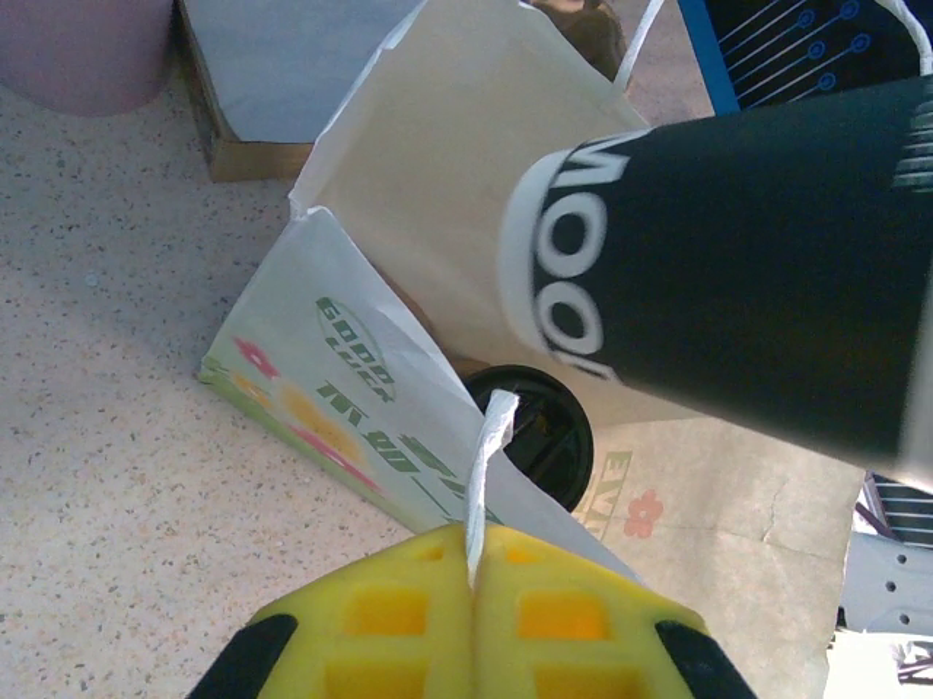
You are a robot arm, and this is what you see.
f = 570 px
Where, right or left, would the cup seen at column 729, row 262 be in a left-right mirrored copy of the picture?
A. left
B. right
A
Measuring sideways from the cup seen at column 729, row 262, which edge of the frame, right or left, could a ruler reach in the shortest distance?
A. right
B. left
A
